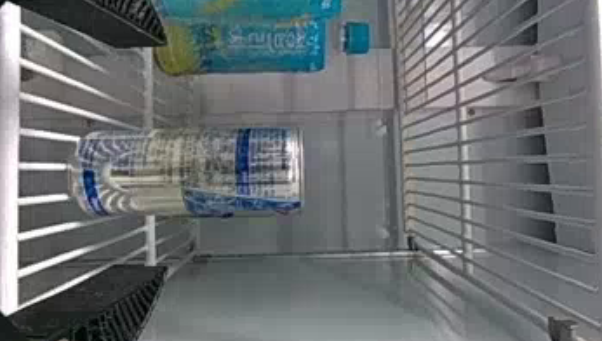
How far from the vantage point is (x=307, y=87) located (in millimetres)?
507

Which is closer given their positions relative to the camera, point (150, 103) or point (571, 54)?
point (150, 103)

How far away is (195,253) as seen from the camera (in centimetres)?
48.6

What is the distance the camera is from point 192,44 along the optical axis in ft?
1.12

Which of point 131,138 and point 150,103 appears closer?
point 131,138

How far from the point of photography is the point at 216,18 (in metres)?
0.24

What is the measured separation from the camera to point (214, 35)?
34.1cm

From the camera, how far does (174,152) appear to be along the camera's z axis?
22.0cm

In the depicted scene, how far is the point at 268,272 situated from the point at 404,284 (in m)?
0.14

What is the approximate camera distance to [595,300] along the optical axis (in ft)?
0.99

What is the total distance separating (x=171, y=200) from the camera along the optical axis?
222mm

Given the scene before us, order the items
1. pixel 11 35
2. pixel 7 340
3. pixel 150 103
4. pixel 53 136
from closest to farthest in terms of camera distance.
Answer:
pixel 7 340 → pixel 11 35 → pixel 53 136 → pixel 150 103

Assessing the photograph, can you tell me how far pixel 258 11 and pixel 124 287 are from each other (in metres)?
0.17

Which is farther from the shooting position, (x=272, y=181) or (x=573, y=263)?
(x=573, y=263)

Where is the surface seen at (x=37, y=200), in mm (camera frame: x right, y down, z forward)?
(-132, 15, 189)

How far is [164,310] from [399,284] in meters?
0.21

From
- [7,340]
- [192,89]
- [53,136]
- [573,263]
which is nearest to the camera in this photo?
[7,340]

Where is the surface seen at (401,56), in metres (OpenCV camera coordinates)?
(0.133, -0.152, 0.496)

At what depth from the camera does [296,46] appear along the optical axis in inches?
13.59

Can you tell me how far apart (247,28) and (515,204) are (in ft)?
1.41

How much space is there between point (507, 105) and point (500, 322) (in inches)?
13.66

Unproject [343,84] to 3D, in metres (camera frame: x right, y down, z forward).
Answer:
(0.058, -0.117, 0.508)

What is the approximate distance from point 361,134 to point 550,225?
28.4 cm
